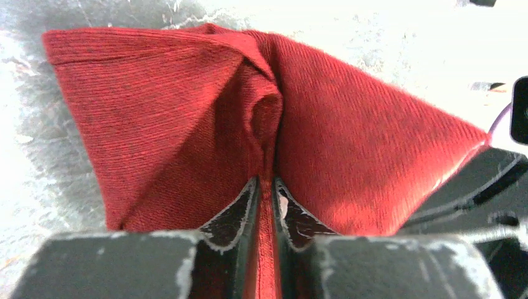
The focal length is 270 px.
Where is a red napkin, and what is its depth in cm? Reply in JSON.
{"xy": [210, 105], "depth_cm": 11.6}
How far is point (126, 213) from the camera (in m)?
0.111
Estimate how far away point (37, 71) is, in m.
0.086
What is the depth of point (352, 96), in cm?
9.7
